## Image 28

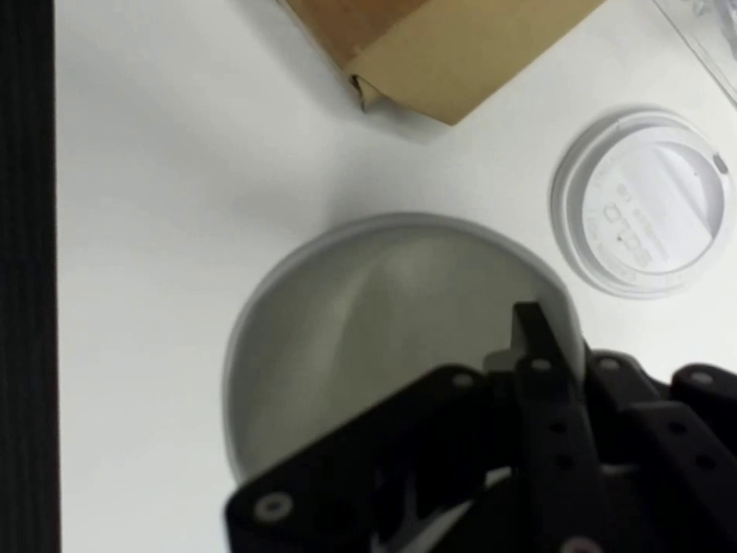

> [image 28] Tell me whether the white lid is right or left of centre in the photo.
right
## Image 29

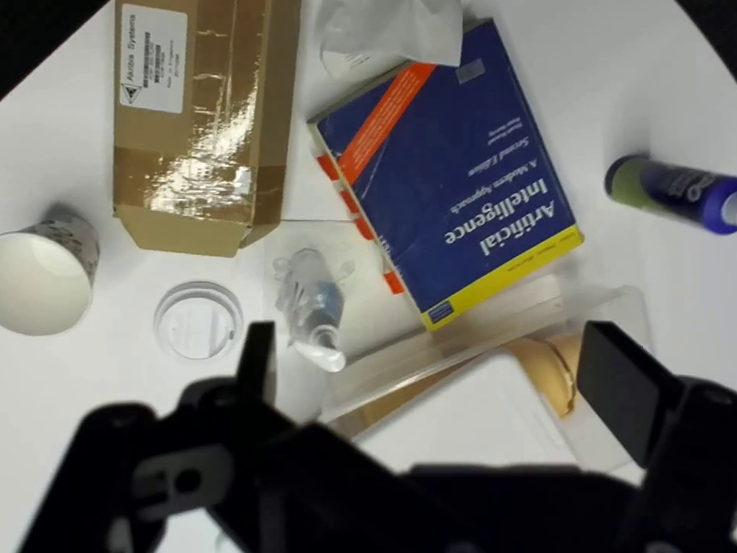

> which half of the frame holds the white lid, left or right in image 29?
left
